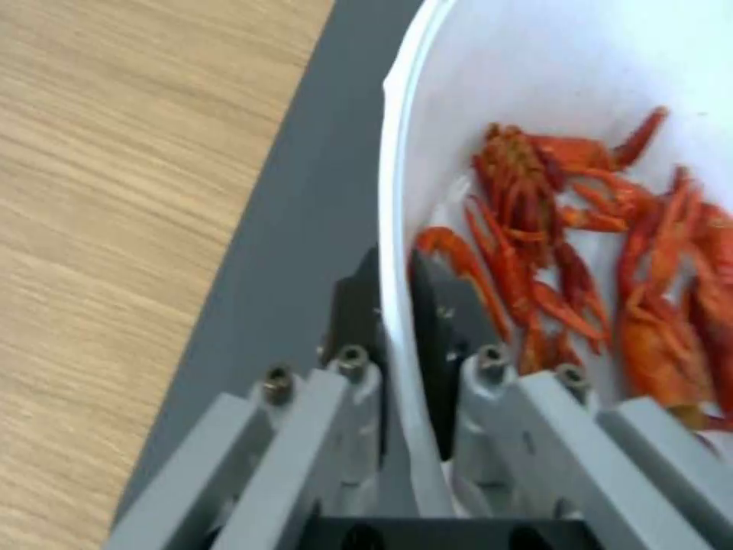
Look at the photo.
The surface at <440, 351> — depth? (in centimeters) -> 10.1 cm.
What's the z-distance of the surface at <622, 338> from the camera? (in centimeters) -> 17.8 cm.
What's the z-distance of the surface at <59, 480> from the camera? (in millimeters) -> 149 mm.
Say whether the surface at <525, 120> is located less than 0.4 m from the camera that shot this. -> Yep.
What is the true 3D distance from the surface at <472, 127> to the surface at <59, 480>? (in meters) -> 0.213 m.
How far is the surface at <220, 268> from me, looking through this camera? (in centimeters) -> 18.2 cm.
